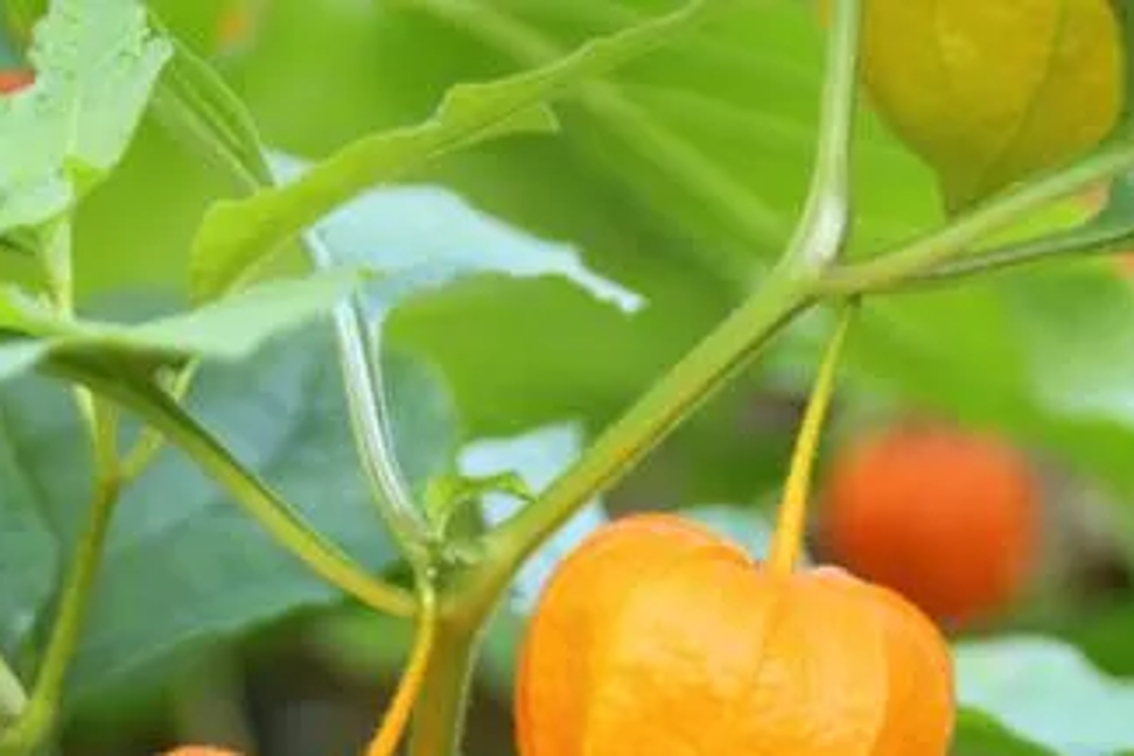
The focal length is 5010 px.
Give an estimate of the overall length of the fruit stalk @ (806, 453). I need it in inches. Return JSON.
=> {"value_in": 1.1}
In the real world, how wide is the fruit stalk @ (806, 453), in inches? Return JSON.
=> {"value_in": 0.1}
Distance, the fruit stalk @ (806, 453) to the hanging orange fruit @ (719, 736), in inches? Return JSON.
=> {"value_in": 1.5}
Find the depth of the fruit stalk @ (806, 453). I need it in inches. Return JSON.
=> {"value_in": 21.2}
